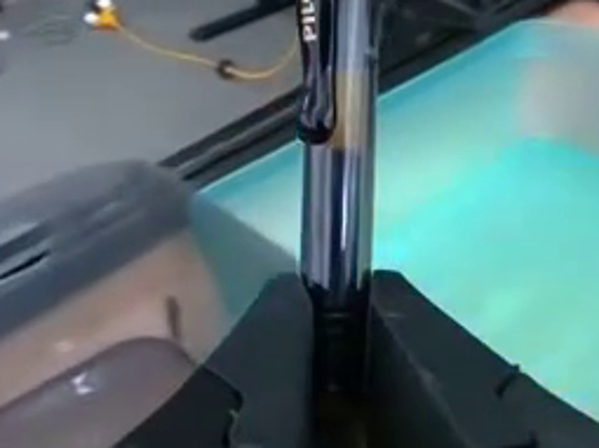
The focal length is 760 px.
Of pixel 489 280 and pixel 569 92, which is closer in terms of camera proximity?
pixel 489 280

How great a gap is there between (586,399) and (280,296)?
222 millimetres

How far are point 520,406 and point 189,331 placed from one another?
257 millimetres

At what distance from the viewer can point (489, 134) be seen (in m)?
0.424

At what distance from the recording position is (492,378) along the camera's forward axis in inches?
2.97

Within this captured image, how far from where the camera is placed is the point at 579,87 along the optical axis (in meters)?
0.413

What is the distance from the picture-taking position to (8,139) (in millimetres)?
2381

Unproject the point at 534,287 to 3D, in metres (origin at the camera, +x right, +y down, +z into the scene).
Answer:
(0.101, 0.027, 0.336)

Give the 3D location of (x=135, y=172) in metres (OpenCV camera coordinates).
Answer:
(-0.061, -0.019, 0.279)

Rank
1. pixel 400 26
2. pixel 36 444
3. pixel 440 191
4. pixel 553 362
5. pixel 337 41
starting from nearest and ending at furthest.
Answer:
pixel 337 41 < pixel 36 444 < pixel 553 362 < pixel 440 191 < pixel 400 26

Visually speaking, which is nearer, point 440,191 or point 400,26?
point 440,191

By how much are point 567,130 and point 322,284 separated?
1.195 feet

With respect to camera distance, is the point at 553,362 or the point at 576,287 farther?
the point at 576,287

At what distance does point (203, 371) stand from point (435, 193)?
33.0cm

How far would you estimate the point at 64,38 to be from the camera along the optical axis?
3075mm

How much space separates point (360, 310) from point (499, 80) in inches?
13.55

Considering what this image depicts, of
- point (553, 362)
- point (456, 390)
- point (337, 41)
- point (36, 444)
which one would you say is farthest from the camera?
point (553, 362)

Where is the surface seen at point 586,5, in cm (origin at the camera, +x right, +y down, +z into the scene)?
(22.9, -17.5, 60.9)

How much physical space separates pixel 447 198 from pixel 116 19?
3072mm

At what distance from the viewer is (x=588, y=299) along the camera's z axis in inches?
12.94

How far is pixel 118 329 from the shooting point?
1.061 ft

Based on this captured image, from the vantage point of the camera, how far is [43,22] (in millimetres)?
3253

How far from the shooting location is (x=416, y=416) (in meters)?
0.073
